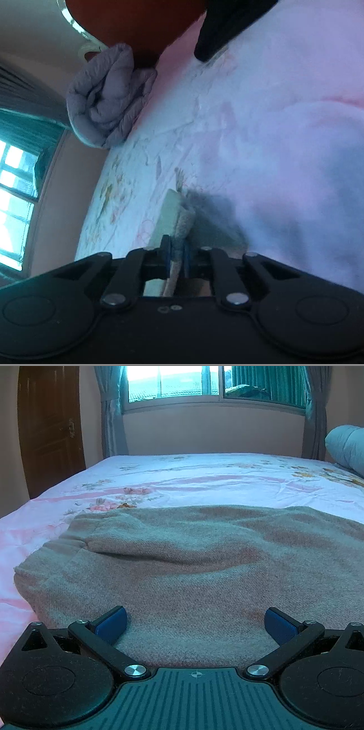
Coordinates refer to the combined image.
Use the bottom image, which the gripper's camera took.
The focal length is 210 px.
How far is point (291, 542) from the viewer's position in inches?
7.89

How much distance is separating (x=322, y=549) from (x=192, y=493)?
0.953 feet

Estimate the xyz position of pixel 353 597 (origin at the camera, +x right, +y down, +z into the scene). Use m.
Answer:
(0.147, 0.041, 0.132)

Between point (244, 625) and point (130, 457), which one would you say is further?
point (130, 457)

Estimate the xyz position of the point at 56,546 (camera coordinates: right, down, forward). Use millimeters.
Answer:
(-129, -3, 188)

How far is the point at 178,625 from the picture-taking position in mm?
129

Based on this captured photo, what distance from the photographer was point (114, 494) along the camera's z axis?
0.476 m

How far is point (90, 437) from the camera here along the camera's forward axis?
150.0cm

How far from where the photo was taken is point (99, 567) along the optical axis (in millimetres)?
176

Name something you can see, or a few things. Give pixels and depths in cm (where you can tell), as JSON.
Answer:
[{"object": "bed", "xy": [6, 562]}, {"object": "pants", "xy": [197, 568], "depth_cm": 18.0}, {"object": "window", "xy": [213, 383]}]

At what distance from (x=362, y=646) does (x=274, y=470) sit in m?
0.674

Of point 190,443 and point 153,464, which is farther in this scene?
point 190,443

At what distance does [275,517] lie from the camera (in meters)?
0.237

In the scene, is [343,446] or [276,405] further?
[276,405]

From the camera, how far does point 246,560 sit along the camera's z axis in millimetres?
181

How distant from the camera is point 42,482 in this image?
1.699m

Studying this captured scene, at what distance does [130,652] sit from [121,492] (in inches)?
17.09

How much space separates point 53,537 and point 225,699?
34.9cm
